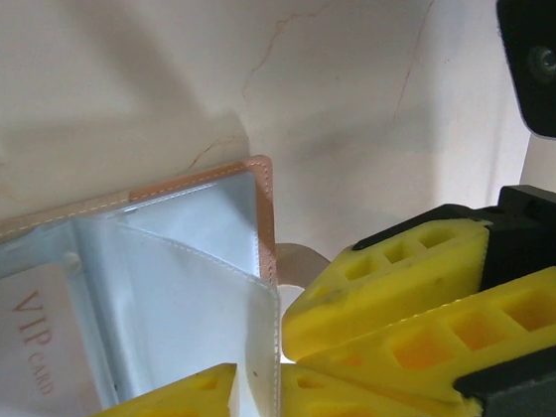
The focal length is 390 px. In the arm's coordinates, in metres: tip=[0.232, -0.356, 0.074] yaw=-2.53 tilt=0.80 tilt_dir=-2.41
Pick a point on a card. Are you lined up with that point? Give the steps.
Card: at (2, 338)
Going straight down, the gripper lands at: (151, 312)
Gap right in the picture ≈ -0.040 m
Gap up in the picture ≈ 0.010 m (as if seen from straight overhead; perspective puts the point's pixel below the landing spot)
Picture right, in the arm's axes = (cos(yaw), sin(yaw)) = (cos(-2.53), sin(-2.53)) = (-0.819, -0.574)
Picture up, in the arm's axes = (-sin(yaw), cos(yaw)) = (0.574, -0.819)
Move = gap right * picture right + gap up * picture up = -0.040 * (-0.819, -0.574) + 0.010 * (0.574, -0.819) = (0.038, 0.015) m
Goal = tip + move = (0.232, -0.356) + (0.038, 0.015) = (0.270, -0.341) m
Length of the move = sqrt(0.038^2 + 0.015^2) = 0.041 m
Lined up (within 0.02 m)? 0.041 >= 0.02, so no
